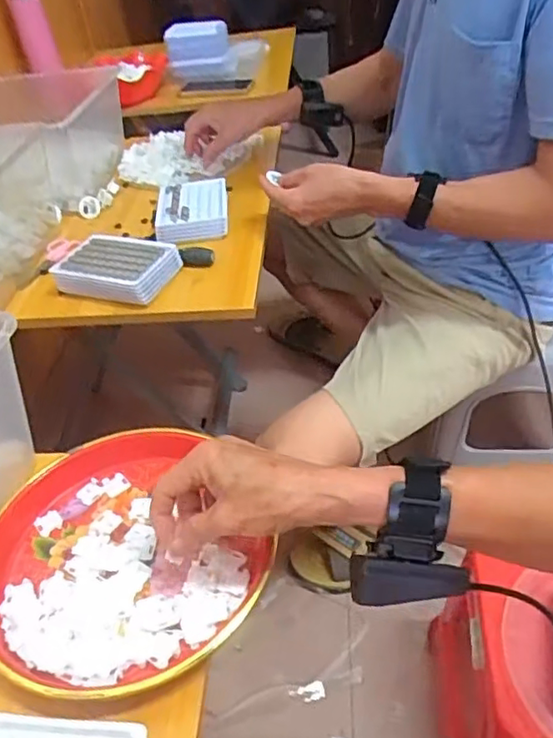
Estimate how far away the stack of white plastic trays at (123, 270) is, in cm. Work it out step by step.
Edges: (59, 260), (174, 278)
True size ≈ 14.4 cm
Size in the image = √((174 − 59)² + (278 − 260)²) = 116 px
Focal length ≈ 610 px
Distance = focal length × true size ÷ size in the image = 610 × 14.4 ÷ 116 = 75.7 cm
